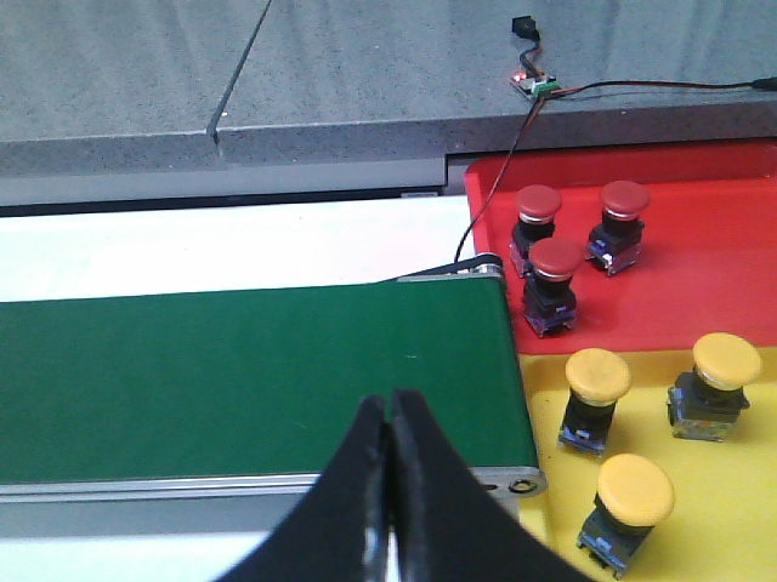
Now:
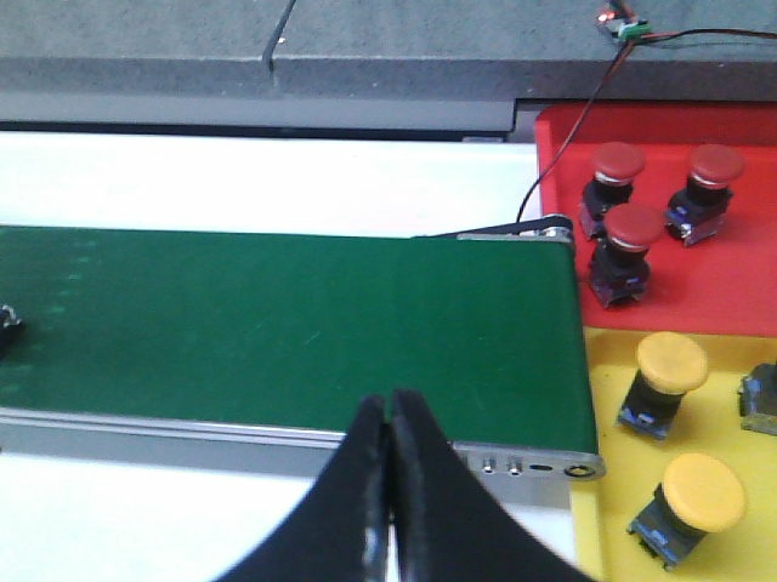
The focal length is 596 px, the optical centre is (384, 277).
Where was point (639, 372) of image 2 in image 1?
[571, 390]
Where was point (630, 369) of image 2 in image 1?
[566, 390]
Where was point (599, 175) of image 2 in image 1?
[522, 215]
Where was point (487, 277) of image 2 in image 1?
[427, 313]
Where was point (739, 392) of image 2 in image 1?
[668, 403]
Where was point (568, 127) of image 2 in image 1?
[494, 177]
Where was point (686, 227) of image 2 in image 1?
[607, 258]
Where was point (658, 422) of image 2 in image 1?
[594, 436]
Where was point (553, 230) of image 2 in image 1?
[484, 267]
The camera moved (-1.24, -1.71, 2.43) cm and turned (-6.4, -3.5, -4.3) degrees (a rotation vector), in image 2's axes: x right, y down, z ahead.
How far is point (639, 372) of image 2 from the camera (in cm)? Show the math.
Same point in image 1: (571, 390)
Lens distortion: small
With the camera's turn undone = (571, 390) rotated by (6.4, 3.5, 4.3) degrees = (602, 339)
Shift in x = 602 − 639 = -37 px
Pixels from centre = 602 − 384 = 218 px
Depth = (focal length × move right − pixels from centre × move ahead) ÷ shift = (596 × (-1.24) − 218 × 2.43) ÷ (-37) = (-739.04 − 529.74) ÷ (-37) = -1268.78 ÷ (-37) = 34.3 cm
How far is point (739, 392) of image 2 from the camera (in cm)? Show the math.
Same point in image 1: (668, 403)
Lens distortion: small
With the camera's turn undone = (668, 403) rotated by (6.4, 3.5, 4.3) degrees = (700, 360)
Shift in x = 700 − 739 = -39 px
Pixels from centre = 700 − 384 = 316 px
Depth = (focal length × move right − pixels from centre × move ahead) ÷ shift = (596 × (-1.24) − 316 × 2.43) ÷ (-39) = (-739.04 − 767.88) ÷ (-39) = -1506.92 ÷ (-39) = 38.6 cm
